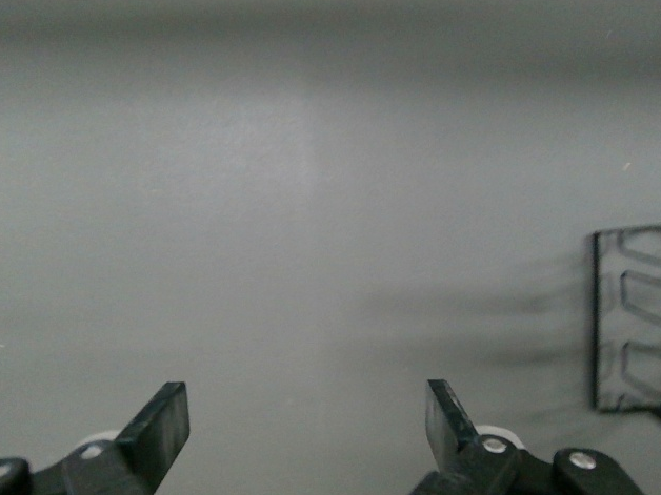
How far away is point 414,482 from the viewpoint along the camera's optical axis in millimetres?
530

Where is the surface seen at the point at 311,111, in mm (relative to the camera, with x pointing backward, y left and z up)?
(-491, 23, 163)

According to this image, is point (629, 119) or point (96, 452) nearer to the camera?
point (96, 452)

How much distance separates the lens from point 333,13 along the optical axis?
0.478 metres

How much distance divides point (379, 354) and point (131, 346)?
32.7cm

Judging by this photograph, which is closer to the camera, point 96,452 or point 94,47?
point 96,452

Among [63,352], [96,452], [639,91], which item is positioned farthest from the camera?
[63,352]

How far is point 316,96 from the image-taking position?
19.25 inches

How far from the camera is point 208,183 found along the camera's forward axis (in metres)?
0.508

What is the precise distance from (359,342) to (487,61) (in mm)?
369

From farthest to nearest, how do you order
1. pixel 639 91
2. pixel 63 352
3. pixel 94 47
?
pixel 63 352, pixel 94 47, pixel 639 91

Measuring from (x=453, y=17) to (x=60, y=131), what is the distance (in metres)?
0.498

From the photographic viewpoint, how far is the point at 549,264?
1.607ft

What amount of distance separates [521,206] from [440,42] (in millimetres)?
215

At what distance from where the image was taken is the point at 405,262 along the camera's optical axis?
502mm

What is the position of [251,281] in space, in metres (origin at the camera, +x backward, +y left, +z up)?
(-0.517, 0.101, -0.043)

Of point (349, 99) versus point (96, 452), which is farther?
point (349, 99)

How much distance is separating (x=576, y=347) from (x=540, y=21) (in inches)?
15.34

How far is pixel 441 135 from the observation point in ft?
1.586

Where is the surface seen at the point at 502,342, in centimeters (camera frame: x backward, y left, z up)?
(-50.3, -21.5, -11.8)

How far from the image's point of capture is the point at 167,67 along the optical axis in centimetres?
49.8

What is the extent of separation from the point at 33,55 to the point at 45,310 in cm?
32.4

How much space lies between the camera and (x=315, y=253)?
0.508 m
